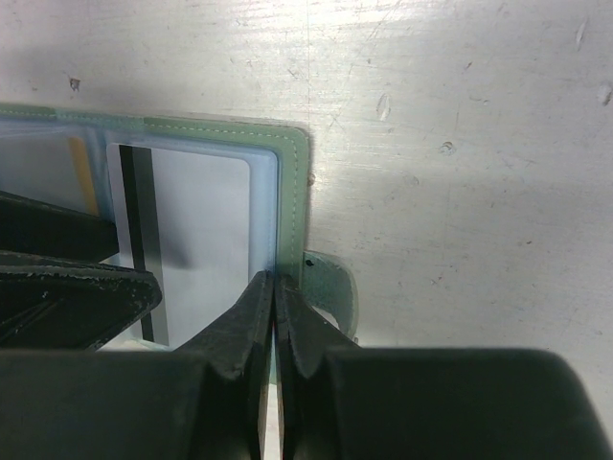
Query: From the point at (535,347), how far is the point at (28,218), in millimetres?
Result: Roughly 174 millimetres.
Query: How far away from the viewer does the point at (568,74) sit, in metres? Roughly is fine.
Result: About 0.11 metres.
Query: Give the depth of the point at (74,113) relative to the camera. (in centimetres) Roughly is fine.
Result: Roughly 15 centimetres.
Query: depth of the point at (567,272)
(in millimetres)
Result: Close to 125 millimetres.
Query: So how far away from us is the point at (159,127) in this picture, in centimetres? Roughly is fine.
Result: About 14 centimetres.
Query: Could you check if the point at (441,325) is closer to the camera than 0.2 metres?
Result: Yep.
